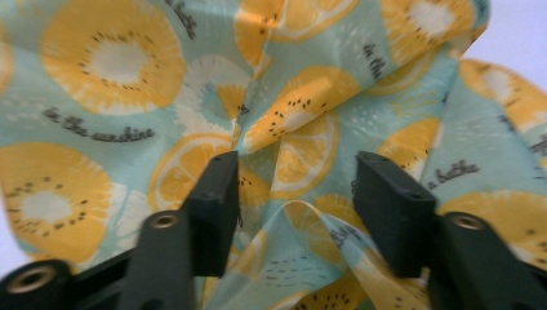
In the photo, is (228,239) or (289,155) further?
(289,155)

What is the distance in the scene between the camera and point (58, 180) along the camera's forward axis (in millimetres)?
98

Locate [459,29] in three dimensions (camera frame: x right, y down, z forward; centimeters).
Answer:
(7.4, -5.0, 11.0)

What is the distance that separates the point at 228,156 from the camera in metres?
0.09

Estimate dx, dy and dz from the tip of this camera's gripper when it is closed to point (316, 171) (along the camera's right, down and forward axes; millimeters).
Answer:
(8, -2, -6)

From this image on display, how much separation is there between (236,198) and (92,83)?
67 mm

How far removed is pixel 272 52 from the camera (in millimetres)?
104

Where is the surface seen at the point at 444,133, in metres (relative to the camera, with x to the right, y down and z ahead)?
(0.065, -0.008, 0.106)

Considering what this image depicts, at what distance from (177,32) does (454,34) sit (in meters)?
0.11

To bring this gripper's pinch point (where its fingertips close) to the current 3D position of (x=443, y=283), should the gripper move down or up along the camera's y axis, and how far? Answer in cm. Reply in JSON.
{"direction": "down", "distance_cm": 2.1}

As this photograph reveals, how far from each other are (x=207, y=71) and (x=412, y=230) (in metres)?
0.09

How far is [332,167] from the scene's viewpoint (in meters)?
0.10

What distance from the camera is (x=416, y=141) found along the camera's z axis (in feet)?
0.35

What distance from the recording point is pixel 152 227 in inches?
2.48

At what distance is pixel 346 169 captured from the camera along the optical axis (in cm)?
9.7

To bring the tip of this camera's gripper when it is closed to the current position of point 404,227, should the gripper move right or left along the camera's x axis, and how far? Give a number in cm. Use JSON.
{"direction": "right", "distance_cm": 2.4}

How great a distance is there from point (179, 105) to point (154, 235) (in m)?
0.07

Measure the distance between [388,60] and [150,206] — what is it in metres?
0.10

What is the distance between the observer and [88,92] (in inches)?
3.85

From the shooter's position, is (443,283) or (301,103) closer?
(443,283)

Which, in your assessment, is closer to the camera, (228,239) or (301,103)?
(228,239)

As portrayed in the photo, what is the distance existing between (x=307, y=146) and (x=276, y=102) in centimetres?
2.1

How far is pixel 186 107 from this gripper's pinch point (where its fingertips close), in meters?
0.05

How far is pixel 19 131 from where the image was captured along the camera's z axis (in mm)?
93

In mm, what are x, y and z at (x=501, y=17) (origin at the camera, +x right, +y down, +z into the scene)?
(197, -119, 239)
